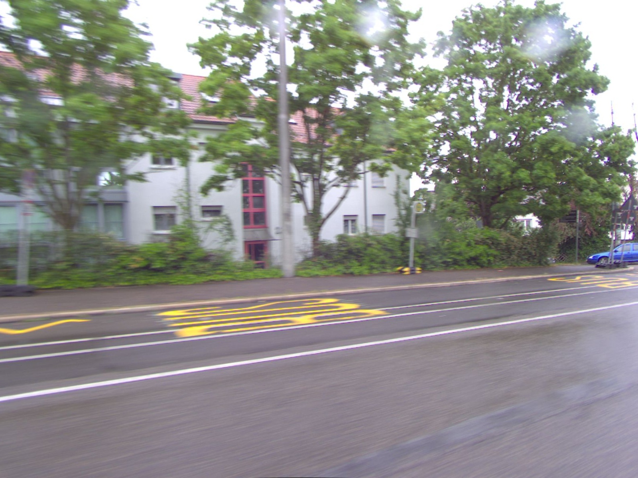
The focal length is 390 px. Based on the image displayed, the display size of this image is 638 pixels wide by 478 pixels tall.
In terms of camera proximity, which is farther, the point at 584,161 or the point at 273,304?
the point at 584,161

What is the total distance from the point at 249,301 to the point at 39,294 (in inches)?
176

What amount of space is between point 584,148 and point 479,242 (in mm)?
8672

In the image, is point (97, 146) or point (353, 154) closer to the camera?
point (97, 146)

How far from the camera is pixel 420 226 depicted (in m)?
15.1

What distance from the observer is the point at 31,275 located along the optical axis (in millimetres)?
8884

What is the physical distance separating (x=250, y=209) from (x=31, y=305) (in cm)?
1277

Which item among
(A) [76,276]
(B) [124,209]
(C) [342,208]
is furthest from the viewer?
(C) [342,208]

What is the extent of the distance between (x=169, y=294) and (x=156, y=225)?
9089 mm

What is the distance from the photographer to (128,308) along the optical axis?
759 centimetres

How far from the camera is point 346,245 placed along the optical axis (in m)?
13.7

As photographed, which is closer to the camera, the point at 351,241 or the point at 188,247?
the point at 188,247

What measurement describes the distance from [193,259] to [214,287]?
5.39ft

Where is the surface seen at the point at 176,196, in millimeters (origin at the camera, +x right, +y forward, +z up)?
(-6174, 16753, 1752)

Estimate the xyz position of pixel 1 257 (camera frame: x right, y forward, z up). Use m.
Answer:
(-7.23, 8.66, -0.39)

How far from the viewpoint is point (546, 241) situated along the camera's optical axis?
1922 cm

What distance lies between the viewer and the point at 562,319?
24.9ft

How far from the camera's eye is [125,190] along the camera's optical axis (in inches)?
616

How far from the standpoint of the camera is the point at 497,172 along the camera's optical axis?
16.5m

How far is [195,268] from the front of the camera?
10881mm

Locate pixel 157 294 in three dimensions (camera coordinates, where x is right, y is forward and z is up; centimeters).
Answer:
(-352, 843, -117)

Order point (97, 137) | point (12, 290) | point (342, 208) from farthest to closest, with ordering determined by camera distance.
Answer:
point (342, 208), point (97, 137), point (12, 290)

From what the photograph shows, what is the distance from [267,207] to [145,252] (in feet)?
32.5
